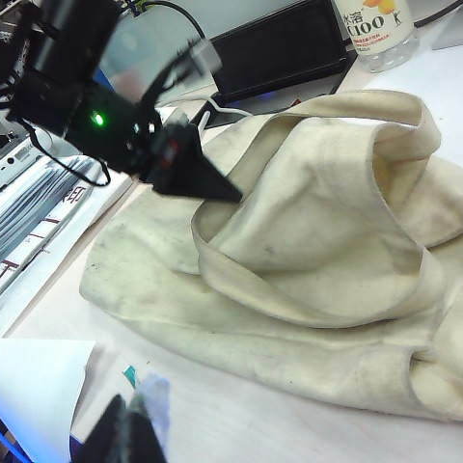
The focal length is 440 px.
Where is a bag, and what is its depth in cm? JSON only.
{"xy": [336, 250], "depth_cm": 29.8}
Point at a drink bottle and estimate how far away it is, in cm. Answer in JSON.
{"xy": [373, 29], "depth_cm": 48.2}
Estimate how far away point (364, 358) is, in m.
0.260
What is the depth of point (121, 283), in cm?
46.9
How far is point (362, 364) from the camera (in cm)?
25.6
